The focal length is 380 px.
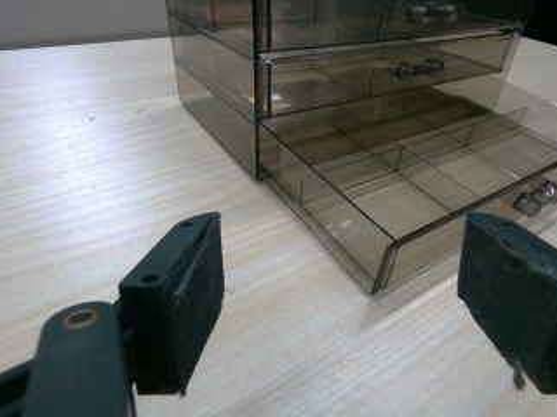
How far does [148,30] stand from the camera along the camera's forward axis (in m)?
0.631

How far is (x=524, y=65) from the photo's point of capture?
45.4 cm

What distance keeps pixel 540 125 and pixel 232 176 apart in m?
0.242

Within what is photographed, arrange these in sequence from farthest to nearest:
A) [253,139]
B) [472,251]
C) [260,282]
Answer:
[253,139] > [260,282] > [472,251]

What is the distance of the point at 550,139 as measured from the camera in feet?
0.904

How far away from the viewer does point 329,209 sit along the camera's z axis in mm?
176

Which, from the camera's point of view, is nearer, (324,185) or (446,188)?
(324,185)

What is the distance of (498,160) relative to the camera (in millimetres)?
256

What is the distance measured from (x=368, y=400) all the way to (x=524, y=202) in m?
0.134

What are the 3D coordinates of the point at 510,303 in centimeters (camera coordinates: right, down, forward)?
(4.8, 1.9, 7.3)

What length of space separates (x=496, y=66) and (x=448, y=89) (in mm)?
40

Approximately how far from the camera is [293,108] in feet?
0.682

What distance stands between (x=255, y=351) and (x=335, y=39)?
159mm

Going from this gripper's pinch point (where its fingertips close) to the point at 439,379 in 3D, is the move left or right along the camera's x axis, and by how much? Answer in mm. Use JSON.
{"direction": "right", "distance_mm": 39}

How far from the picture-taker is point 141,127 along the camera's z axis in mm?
276

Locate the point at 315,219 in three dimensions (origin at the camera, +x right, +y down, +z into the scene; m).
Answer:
(0.019, 0.006, 0.189)

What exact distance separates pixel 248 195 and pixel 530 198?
15.2 centimetres

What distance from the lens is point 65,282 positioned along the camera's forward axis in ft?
0.539

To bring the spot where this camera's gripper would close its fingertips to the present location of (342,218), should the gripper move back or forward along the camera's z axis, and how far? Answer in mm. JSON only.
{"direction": "forward", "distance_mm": 57}

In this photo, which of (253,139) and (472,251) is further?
(253,139)

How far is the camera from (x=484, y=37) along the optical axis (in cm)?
26.0

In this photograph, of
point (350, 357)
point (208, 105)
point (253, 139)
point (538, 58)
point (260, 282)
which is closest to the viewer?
point (350, 357)

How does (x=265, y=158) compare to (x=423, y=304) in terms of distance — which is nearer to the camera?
(x=423, y=304)

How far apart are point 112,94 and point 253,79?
0.591ft

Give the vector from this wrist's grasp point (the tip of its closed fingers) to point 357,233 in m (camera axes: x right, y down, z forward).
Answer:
(0.015, 0.003, 0.049)

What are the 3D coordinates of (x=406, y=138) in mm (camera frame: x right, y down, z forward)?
(96, -53, 276)

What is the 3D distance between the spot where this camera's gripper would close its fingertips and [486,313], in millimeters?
44
